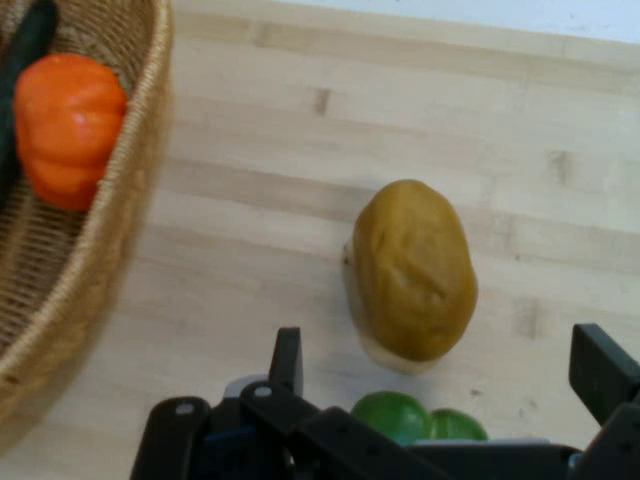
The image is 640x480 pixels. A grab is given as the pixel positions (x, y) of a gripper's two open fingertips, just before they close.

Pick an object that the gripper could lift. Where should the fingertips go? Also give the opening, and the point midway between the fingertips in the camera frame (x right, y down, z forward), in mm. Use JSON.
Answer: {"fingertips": [[337, 290], [485, 263]], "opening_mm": 77, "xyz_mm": [46, 19, 310]}

